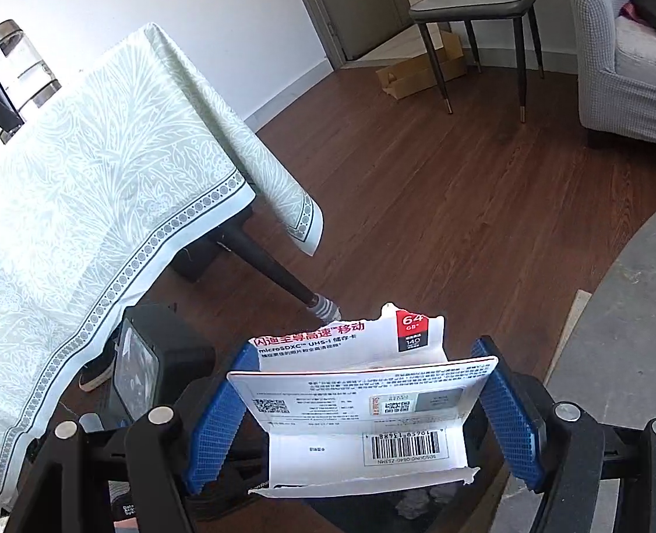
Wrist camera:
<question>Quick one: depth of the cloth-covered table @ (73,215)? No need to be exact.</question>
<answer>Roughly 14 inches.</answer>
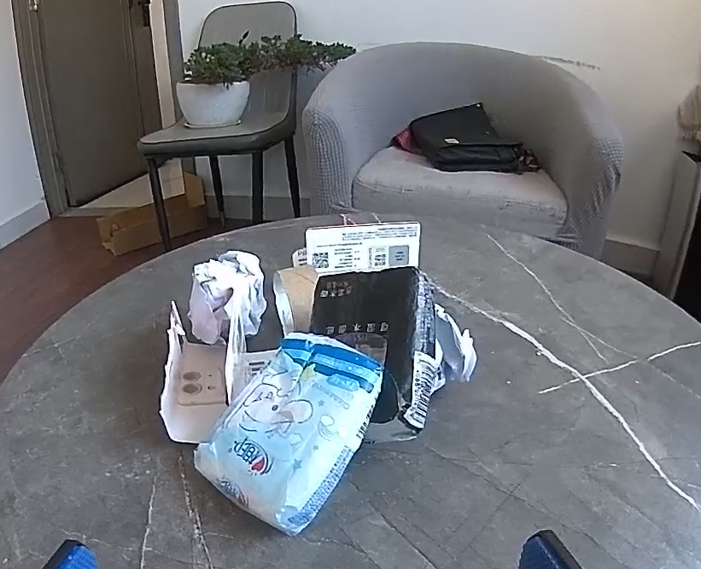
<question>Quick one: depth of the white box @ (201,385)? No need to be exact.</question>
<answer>Roughly 10 inches.</answer>
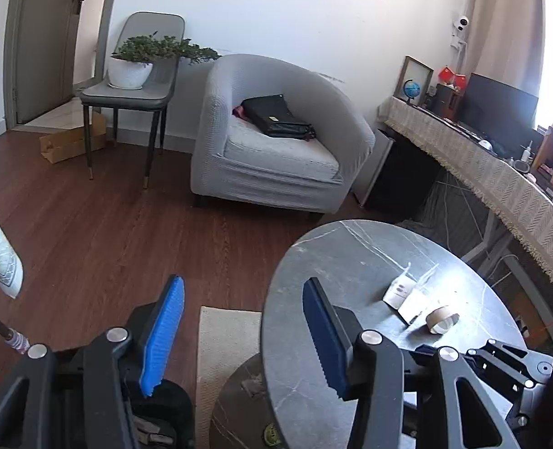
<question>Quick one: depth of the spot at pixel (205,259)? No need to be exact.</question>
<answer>Roughly 39 inches.</answer>
